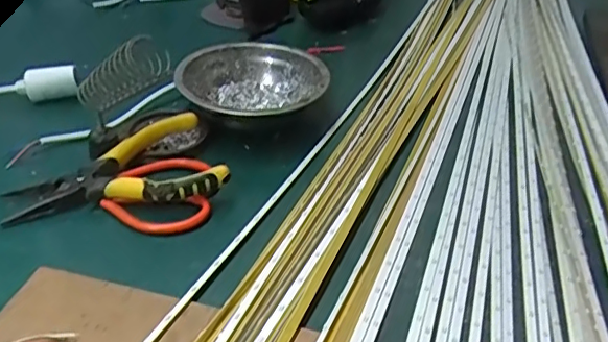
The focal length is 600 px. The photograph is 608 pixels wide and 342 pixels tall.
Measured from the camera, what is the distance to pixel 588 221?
41.7cm

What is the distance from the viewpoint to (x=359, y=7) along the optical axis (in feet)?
2.306

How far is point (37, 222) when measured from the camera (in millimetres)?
411

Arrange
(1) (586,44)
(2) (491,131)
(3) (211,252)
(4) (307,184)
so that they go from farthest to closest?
(1) (586,44)
(2) (491,131)
(4) (307,184)
(3) (211,252)

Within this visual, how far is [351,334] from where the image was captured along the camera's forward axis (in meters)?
0.338

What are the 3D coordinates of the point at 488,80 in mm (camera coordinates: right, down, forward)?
(174, -85, 569)

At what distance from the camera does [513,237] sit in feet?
1.335

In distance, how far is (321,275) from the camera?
370mm

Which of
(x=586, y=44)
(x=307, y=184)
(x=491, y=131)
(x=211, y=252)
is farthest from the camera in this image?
(x=586, y=44)

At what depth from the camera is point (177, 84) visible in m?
0.488

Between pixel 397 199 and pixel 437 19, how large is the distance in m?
0.339

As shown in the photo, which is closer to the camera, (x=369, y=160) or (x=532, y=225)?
(x=532, y=225)

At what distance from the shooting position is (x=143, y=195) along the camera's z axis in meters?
0.413

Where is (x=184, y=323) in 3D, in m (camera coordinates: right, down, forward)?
(-0.068, 0.087, 0.342)

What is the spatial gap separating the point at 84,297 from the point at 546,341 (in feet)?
0.874

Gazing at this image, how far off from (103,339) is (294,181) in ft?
0.582

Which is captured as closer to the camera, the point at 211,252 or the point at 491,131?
the point at 211,252

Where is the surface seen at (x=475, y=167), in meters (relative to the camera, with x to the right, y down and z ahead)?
(0.132, -0.003, 0.464)

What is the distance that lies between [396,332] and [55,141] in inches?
11.85

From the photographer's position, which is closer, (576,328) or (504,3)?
(576,328)

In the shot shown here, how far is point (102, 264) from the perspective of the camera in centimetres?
38.2

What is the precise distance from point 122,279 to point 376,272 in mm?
157

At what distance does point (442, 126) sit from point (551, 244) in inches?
5.74
